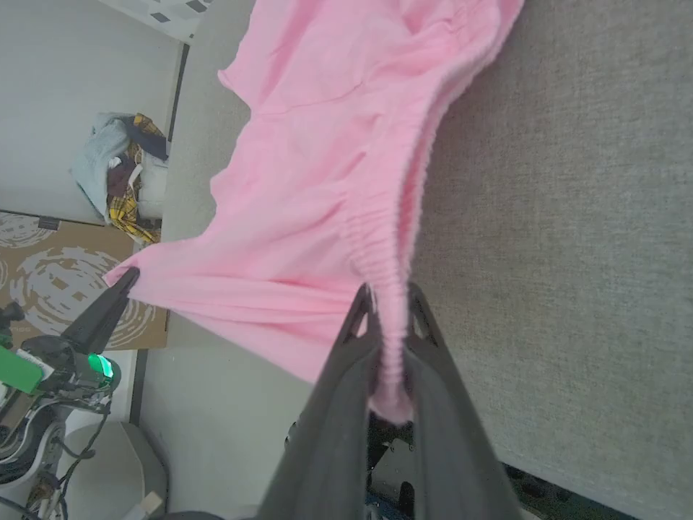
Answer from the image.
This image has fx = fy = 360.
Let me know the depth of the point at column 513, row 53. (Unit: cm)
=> 14.8 cm
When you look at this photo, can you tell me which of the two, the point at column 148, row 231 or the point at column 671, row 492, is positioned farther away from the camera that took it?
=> the point at column 148, row 231
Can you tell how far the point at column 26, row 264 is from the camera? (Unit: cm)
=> 135.5 cm
